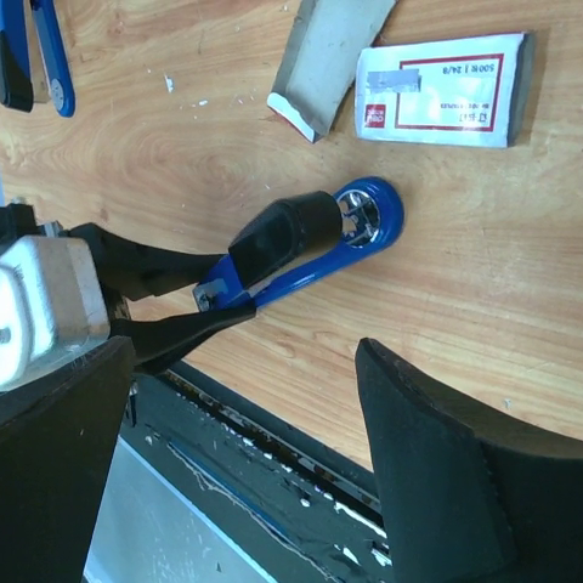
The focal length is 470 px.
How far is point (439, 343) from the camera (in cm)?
22.7
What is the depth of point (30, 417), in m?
0.085
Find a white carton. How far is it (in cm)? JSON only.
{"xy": [457, 91], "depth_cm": 18.1}
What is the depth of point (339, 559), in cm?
32.2
